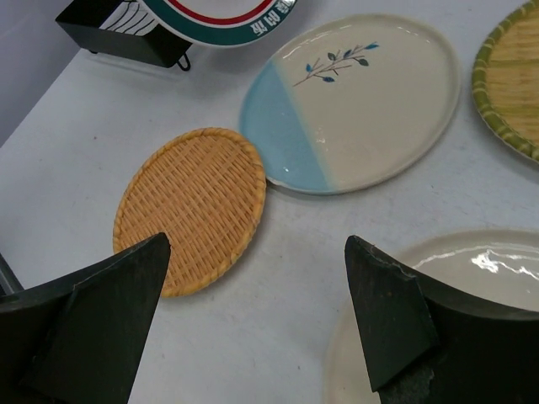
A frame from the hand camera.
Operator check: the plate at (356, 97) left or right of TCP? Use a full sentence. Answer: With respect to the fingers, the plate at (356, 97) is located on the right.
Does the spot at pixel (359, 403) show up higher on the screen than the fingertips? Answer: No.
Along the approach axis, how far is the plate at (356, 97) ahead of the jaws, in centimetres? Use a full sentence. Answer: The approach depth from the fingertips to the plate at (356, 97) is about 19.3 centimeters.
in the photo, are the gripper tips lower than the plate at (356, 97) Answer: Yes.
